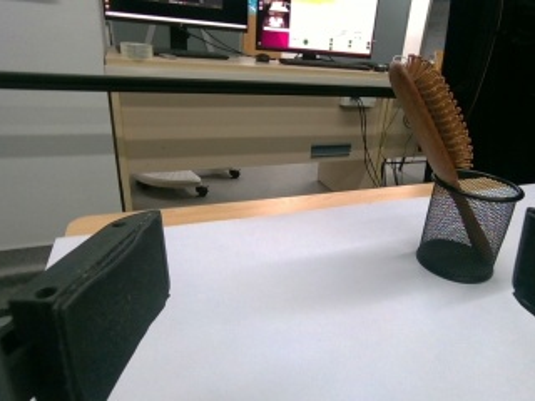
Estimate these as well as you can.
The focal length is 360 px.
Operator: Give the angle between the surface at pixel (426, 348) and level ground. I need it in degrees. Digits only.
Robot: 0
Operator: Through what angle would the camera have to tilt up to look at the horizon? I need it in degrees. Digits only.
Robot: 23
